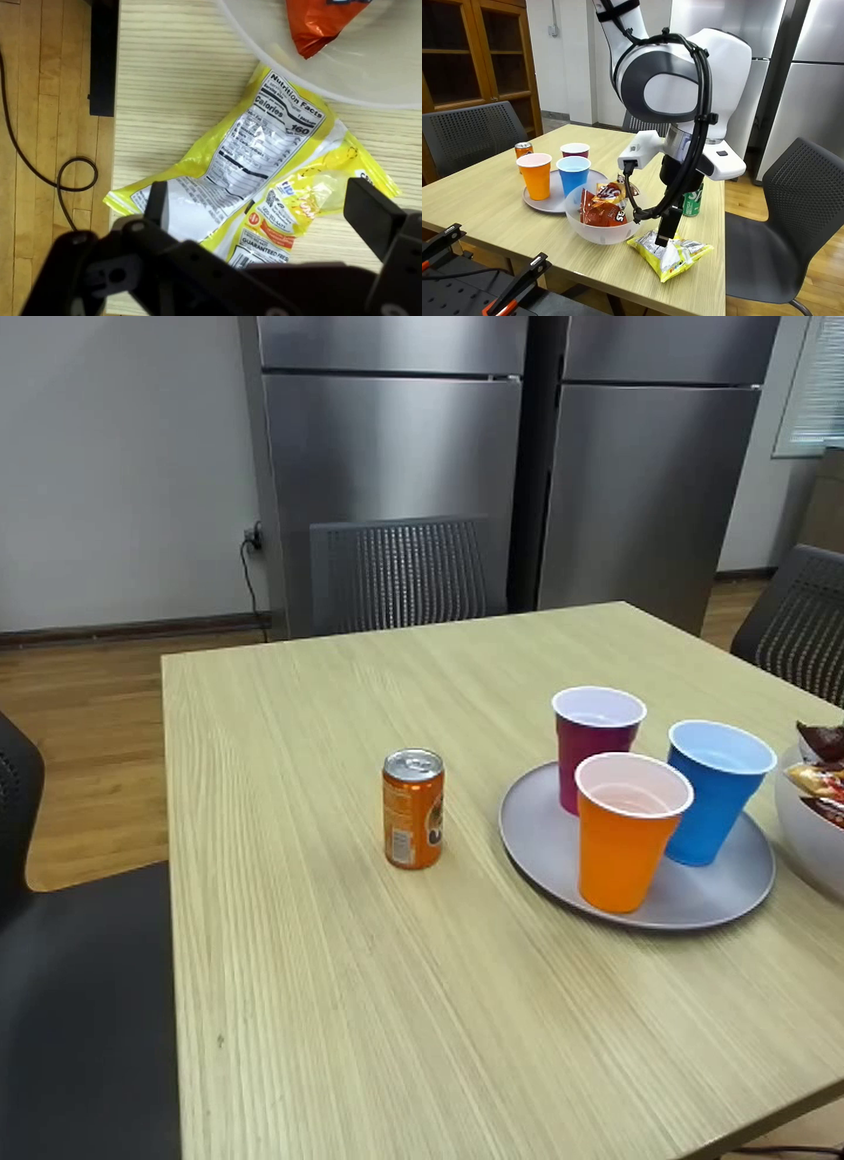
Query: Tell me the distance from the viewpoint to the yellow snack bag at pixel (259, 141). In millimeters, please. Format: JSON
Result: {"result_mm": 204}
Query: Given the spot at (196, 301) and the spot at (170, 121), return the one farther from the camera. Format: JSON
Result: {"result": "spot at (170, 121)"}
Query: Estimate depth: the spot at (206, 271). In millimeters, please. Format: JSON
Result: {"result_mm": 86}
